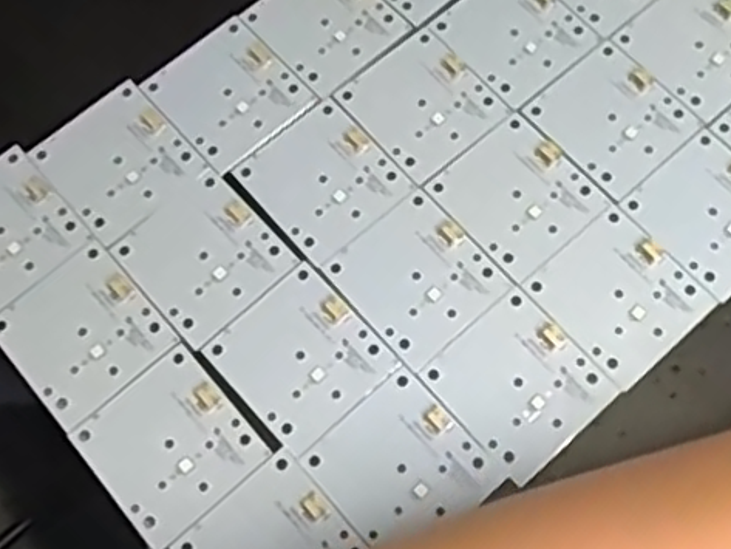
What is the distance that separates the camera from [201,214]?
30.6 centimetres

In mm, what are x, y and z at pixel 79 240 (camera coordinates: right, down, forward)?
(-93, -11, 305)

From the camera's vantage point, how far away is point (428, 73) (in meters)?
0.318

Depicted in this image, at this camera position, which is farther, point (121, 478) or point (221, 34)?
point (221, 34)

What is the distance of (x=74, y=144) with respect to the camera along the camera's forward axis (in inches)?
12.53

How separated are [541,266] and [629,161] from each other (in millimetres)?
49

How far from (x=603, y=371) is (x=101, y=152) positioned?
0.181 m

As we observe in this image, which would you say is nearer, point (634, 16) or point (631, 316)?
point (631, 316)

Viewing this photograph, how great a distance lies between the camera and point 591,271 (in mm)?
292

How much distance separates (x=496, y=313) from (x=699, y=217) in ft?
0.248

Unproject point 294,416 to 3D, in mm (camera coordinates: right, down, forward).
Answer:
(-22, 43, 285)

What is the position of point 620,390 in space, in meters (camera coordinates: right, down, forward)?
(0.079, 0.036, 0.282)

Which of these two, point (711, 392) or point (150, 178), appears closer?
point (711, 392)

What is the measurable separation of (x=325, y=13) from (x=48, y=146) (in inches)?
4.19

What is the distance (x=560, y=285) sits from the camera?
29.2 centimetres

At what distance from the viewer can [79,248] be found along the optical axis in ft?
0.999

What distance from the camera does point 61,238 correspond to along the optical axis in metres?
0.307

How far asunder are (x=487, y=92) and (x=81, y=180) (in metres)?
0.142

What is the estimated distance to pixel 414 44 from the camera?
12.73 inches

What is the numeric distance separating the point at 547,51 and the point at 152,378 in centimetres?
17.5

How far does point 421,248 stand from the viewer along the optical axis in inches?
11.69
